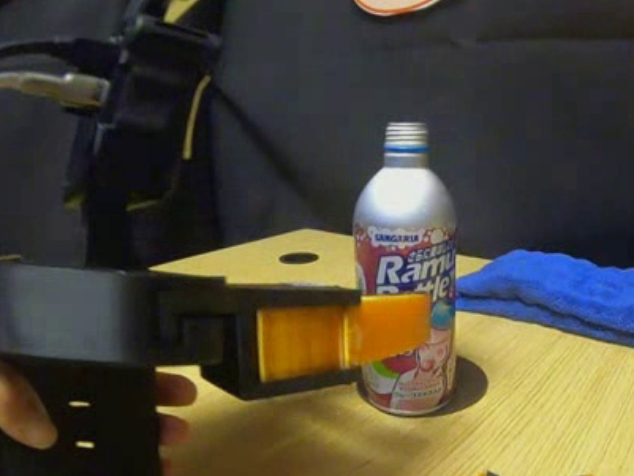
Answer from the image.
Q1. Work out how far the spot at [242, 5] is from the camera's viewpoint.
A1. 41.5 in or so.

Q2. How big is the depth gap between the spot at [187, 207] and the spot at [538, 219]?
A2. Roughly 20.5 in.

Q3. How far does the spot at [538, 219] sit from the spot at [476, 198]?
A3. approx 3.9 in

